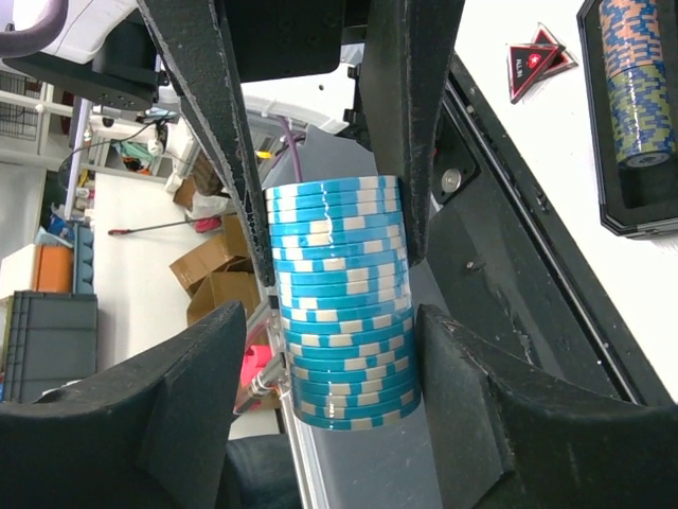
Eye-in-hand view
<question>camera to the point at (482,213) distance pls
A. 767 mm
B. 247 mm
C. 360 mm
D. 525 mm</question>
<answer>D. 525 mm</answer>
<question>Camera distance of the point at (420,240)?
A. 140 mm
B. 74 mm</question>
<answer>A. 140 mm</answer>
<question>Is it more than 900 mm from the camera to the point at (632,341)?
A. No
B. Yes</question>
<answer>A. No</answer>
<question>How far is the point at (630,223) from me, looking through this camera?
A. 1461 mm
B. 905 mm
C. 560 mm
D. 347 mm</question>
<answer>D. 347 mm</answer>
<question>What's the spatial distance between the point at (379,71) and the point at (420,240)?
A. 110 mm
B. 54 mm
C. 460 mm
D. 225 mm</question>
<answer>B. 54 mm</answer>
